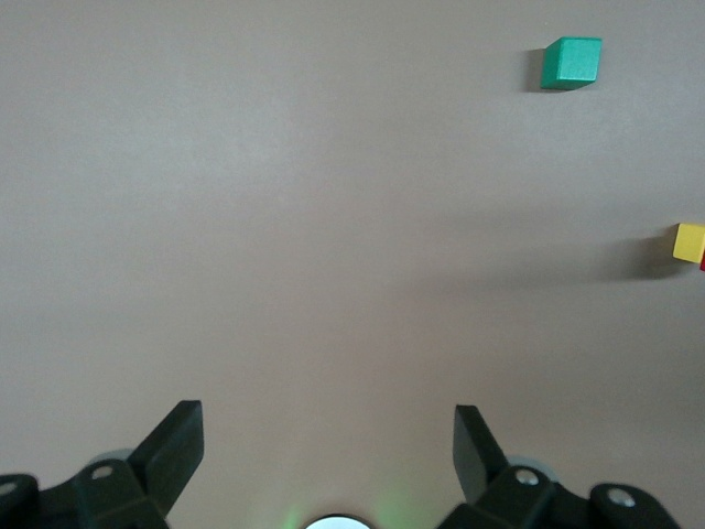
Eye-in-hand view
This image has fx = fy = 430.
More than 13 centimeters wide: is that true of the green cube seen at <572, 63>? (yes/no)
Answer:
No.
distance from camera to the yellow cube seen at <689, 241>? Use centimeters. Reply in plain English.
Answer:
The yellow cube seen at <689, 241> lies at roughly 58.7 centimeters from the camera.
